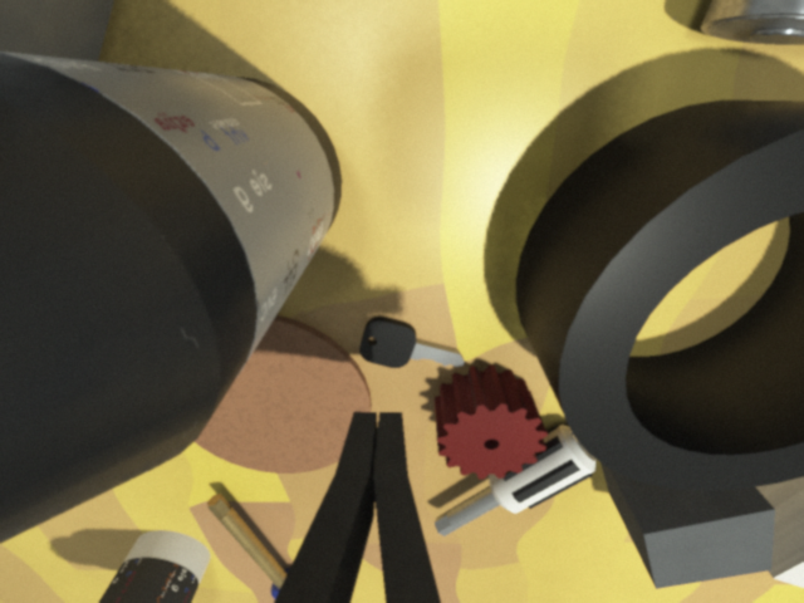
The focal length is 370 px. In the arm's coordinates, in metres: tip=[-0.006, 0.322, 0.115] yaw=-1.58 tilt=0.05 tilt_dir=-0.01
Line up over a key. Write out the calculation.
Key: at (401, 344)
Spot straight below the gripper: (387, 353)
Error right in the picture ≈ 0.005 m
Error up in the picture ≈ 0.004 m
Picture right, in the arm's axes = (cos(yaw), sin(yaw)) = (cos(-1.58), sin(-1.58)) = (-0.009, -1.000)
Picture up, in the arm's axes = (-sin(yaw), cos(yaw)) = (1.000, -0.009)
Move = error right × picture right + error up × picture up = 0.005 × (-0.009, -1.000) + 0.004 × (1.000, -0.009) = (0.004, -0.005) m
Target = tip + move = (-0.006, 0.322) + (0.004, -0.005) = (-0.002, 0.317) m
Length of the move = √(0.004² + (-0.005)²) = 0.006 m
Lined up to begin with (within 0.02 m)? 0.006 < 0.02, so yes
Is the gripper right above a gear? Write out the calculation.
Gear: at (488, 421)
Spot straight below the gripper: (387, 353)
Error right in the picture ≈ 0.039 m
Error up in the picture ≈ -0.017 m
Picture right, in the arm's axes = (cos(yaw), sin(yaw)) = (cos(-1.58), sin(-1.58)) = (-0.009, -1.000)
Picture up, in the arm's axes = (-sin(yaw), cos(yaw)) = (1.000, -0.009)
Move = error right × picture right + error up × picture up = 0.039 × (-0.009, -1.000) + (-0.017) × (1.000, -0.009) = (-0.017, -0.039) m
Target = tip + move = (-0.006, 0.322) + (-0.017, -0.039) = (-0.023, 0.283) m
Length of the move = √((-0.017)² + (-0.039)²) = 0.043 m
Lined up (within 0.02 m)? 0.043 ≥ 0.02, so no
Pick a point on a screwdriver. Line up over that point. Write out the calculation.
Screwdriver: at (526, 485)
Spot straight below the gripper: (387, 353)
Error right in the picture ≈ 0.061 m
Error up in the picture ≈ -0.058 m
Picture right, in the arm's axes = (cos(yaw), sin(yaw)) = (cos(-1.58), sin(-1.58)) = (-0.009, -1.000)
Picture up, in the arm's axes = (-sin(yaw), cos(yaw)) = (1.000, -0.009)
Move = error right × picture right + error up × picture up = 0.061 × (-0.009, -1.000) + (-0.058) × (1.000, -0.009) = (-0.059, -0.060) m
Target = tip + move = (-0.006, 0.322) + (-0.059, -0.060) = (-0.065, 0.262) m
Length of the move = √((-0.059)² + (-0.060)²) = 0.084 m
Lined up to begin with (within 0.02 m)? 0.084 ≥ 0.02, so no
